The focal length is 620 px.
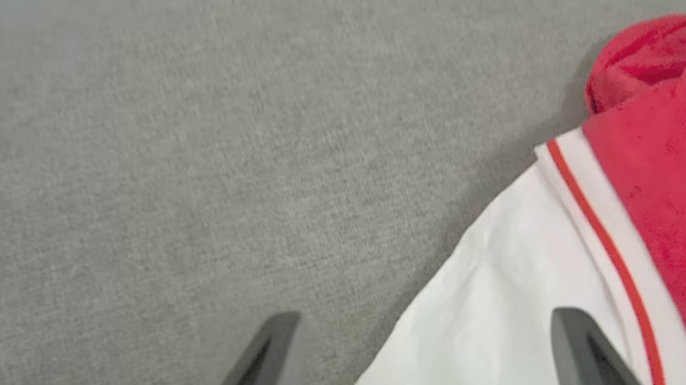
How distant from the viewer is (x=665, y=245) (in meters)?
0.182

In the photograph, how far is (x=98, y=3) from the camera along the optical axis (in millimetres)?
310

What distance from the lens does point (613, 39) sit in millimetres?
265

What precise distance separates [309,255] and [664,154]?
133 millimetres

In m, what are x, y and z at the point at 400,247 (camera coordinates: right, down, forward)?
(0.022, 0.021, 0.234)

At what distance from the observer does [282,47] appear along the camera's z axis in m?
0.287

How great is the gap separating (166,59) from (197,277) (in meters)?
0.108

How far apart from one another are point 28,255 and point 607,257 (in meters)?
0.209

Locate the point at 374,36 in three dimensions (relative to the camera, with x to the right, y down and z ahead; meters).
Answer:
(0.015, -0.072, 0.287)

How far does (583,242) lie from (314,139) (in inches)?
4.70

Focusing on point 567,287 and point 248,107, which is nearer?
point 567,287

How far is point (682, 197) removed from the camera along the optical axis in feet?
0.614

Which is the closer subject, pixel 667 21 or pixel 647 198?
pixel 647 198

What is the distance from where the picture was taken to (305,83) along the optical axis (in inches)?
10.85

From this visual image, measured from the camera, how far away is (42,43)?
0.983 feet

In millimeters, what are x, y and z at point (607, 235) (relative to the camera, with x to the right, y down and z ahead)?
(85, 14, 188)

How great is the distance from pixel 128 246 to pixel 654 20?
23.9 centimetres

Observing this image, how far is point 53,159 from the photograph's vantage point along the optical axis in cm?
26.5

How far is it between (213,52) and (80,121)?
6.3cm

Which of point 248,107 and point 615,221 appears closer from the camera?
point 615,221

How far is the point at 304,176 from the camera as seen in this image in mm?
252
